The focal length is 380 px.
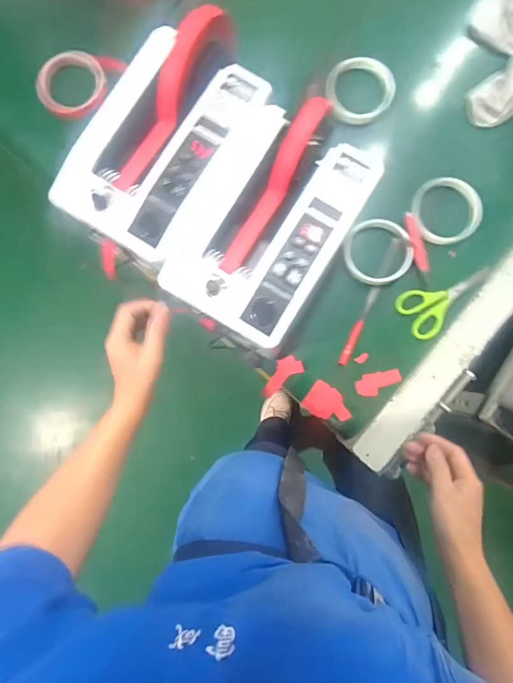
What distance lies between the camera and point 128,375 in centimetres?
37.8

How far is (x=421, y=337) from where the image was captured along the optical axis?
491mm

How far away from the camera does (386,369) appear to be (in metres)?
0.489

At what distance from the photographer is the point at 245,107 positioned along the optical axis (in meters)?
0.371

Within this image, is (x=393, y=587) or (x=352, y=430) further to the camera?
(x=352, y=430)

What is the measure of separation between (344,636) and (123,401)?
268 mm

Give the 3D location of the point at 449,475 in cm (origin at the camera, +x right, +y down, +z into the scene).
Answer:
(20.0, 13.8, 39.2)

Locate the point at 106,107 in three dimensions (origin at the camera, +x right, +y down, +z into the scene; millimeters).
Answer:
(-148, -231, 374)

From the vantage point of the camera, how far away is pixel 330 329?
498 mm

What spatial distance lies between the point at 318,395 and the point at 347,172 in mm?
268

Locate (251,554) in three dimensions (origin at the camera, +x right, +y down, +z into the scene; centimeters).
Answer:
(-0.4, 19.6, 34.9)

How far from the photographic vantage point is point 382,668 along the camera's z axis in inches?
7.44

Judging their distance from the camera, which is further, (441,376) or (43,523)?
(441,376)

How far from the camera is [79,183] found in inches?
14.38

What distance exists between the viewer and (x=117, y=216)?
0.367 m

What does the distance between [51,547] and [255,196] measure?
1.192 ft

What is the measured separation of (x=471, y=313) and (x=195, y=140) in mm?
390

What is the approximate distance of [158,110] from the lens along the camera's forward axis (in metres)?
0.376

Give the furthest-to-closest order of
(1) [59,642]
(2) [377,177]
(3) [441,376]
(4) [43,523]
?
(3) [441,376]
(2) [377,177]
(4) [43,523]
(1) [59,642]

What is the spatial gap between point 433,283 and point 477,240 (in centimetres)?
8.3

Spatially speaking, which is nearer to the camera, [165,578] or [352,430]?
[165,578]

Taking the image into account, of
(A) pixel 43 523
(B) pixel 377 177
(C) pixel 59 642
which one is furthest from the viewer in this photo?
(B) pixel 377 177

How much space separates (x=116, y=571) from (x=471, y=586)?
68.0cm
